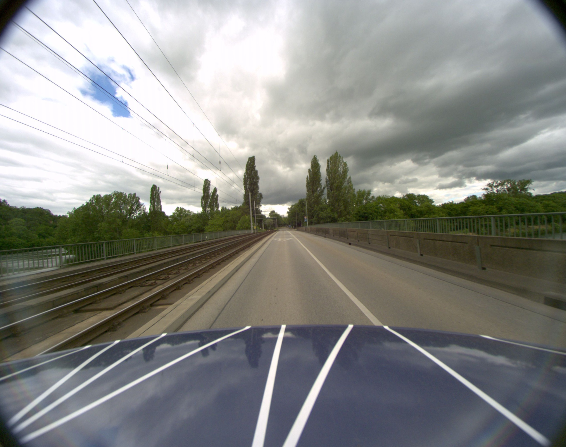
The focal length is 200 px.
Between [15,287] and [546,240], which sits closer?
[546,240]

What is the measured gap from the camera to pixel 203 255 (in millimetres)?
12149

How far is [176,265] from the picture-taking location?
9138mm

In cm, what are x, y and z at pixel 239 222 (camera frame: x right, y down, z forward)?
(-1419, -90, 6389)

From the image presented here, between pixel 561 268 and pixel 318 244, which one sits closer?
pixel 561 268

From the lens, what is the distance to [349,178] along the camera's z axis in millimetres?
70290

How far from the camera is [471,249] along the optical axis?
4.93 m

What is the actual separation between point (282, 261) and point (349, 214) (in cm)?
6237

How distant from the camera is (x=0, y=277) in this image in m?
6.66

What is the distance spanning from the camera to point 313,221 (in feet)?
242

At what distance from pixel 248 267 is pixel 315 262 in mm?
2896

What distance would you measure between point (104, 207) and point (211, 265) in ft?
325

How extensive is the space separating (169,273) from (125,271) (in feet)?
10.8

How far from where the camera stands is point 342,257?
31.1ft

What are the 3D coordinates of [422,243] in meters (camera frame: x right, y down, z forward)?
(4.66, 0.61, 6.68)

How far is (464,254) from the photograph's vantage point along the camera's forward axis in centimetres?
517

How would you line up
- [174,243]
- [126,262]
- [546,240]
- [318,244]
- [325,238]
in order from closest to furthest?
[546,240] → [126,262] → [318,244] → [174,243] → [325,238]

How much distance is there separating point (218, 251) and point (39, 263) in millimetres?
7409

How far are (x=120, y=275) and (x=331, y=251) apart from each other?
9.66m

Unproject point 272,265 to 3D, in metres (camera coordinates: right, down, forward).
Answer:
(-0.47, 1.63, 8.19)

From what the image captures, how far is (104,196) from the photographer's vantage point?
7746cm

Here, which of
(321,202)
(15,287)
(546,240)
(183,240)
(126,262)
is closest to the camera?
(546,240)

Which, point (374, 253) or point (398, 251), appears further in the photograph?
point (374, 253)
